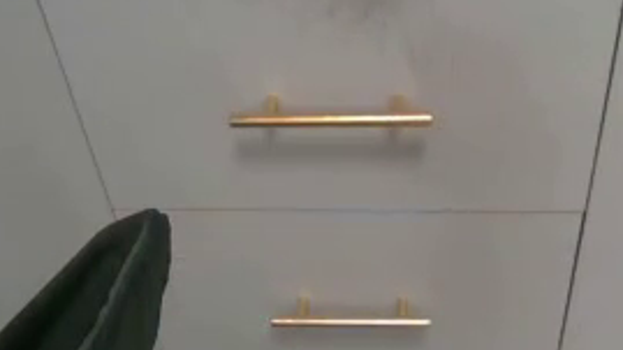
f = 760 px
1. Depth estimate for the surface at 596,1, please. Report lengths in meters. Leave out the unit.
0.52
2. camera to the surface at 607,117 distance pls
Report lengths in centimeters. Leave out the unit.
58
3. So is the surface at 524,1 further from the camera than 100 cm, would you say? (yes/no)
no
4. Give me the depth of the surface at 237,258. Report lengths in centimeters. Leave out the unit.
72
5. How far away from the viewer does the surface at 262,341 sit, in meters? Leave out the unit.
0.80
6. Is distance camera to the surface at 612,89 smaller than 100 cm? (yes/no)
yes
